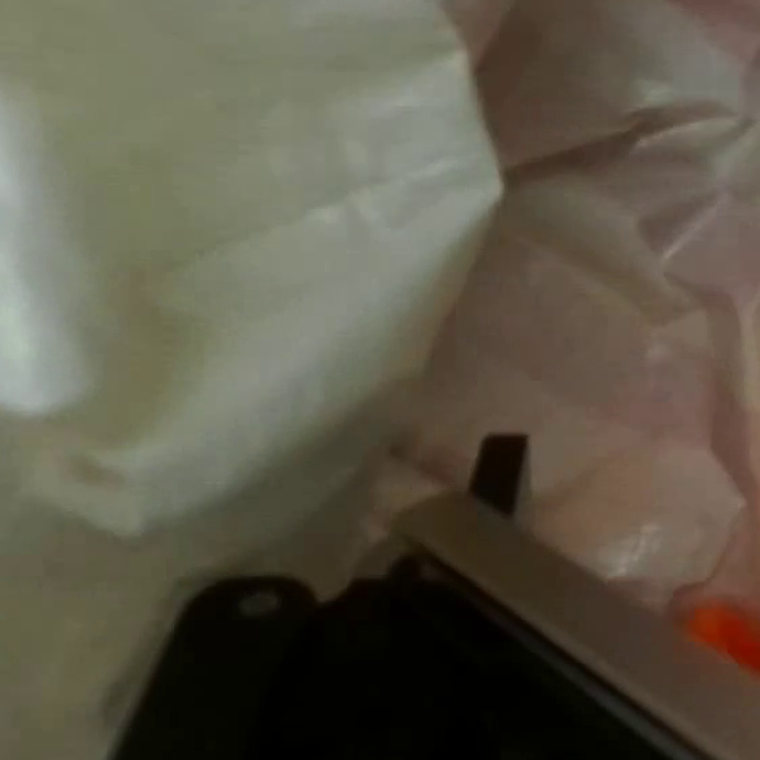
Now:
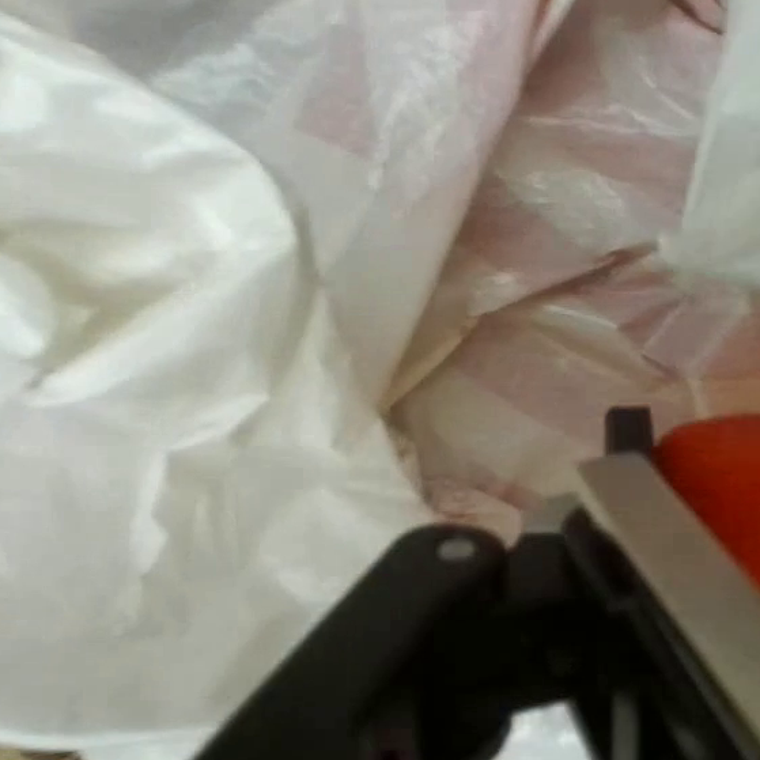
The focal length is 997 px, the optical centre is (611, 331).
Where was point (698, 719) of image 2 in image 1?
on the gripper
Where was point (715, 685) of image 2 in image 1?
on the gripper
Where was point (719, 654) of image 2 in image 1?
on the gripper
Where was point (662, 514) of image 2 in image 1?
on the gripper
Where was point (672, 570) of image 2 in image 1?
on the gripper
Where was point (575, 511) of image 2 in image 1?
on the gripper
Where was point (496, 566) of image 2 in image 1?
on the gripper
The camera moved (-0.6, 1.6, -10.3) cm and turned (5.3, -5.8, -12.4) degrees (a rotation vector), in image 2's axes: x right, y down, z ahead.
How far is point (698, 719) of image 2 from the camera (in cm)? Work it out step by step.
Same point in image 1: it moves with the camera, so can't triangulate
Depth by eye ~ 8.8 cm
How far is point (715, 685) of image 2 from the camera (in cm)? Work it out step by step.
Same point in image 1: it moves with the camera, so can't triangulate
Depth by eye ~ 8.6 cm
